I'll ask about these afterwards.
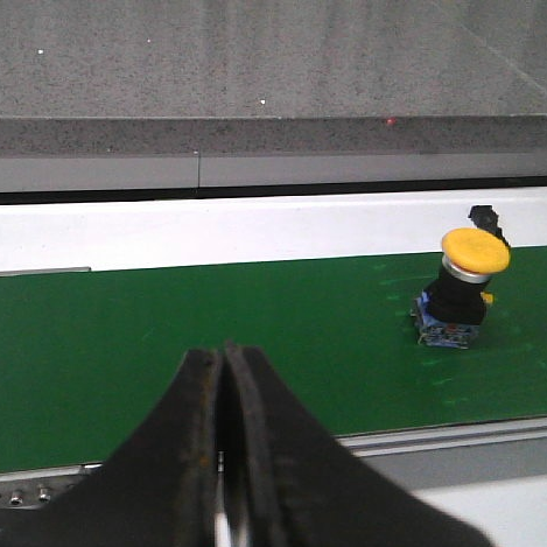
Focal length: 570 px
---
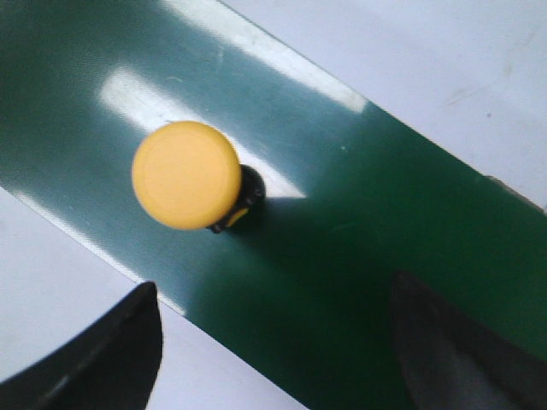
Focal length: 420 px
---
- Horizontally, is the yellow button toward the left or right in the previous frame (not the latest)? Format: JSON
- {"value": "right"}
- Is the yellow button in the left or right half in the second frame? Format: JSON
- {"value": "left"}
